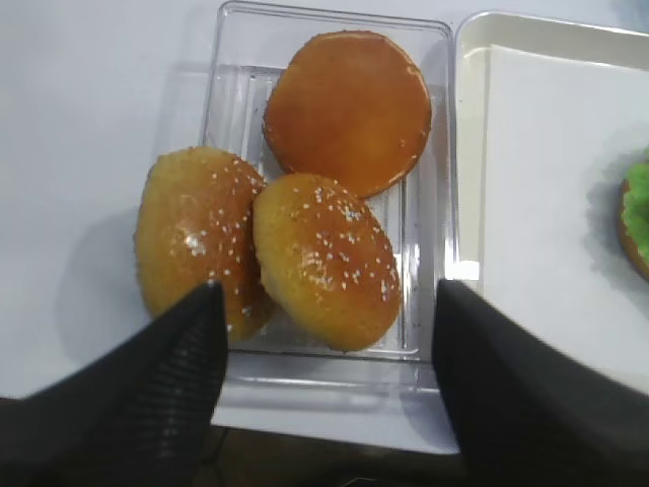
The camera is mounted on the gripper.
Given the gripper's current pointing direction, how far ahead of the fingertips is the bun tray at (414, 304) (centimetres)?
Approx. 14 cm
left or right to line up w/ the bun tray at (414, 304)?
Right
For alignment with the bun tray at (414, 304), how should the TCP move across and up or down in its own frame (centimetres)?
5 cm right, 8 cm down
